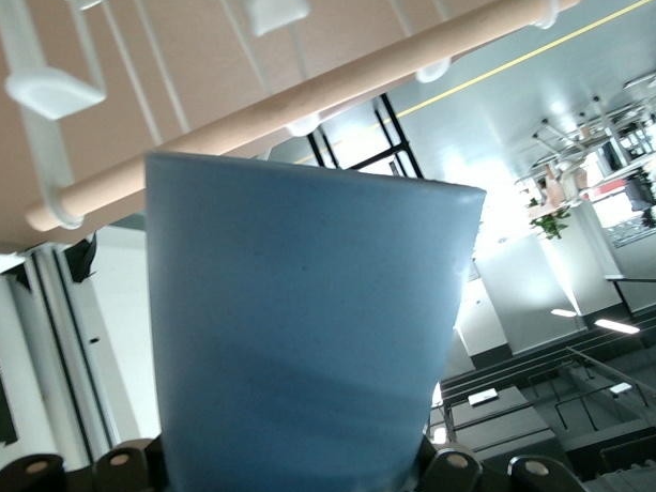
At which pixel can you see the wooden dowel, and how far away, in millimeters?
[334, 92], 171 millimeters

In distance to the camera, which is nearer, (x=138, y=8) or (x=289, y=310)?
(x=289, y=310)

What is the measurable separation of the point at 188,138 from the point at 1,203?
1.474ft

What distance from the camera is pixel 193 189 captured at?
0.075m

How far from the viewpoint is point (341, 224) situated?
2.91 inches

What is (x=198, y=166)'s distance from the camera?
74 millimetres

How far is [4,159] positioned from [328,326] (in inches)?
18.56

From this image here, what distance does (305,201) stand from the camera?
0.073 meters

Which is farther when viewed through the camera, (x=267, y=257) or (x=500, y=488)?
(x=500, y=488)

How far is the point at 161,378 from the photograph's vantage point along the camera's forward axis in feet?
0.305

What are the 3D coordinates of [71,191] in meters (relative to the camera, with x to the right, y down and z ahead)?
(-0.112, -0.024, 0.180)

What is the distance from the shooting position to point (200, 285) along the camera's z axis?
3.16 inches

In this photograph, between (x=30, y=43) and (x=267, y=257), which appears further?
(x=30, y=43)

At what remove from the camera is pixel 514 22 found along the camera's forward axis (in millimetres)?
167

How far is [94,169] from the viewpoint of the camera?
48.4 cm

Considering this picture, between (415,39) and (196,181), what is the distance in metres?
0.132

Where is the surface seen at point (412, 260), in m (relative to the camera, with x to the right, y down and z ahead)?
(0.016, 0.003, 0.079)

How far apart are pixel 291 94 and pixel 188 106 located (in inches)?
12.08
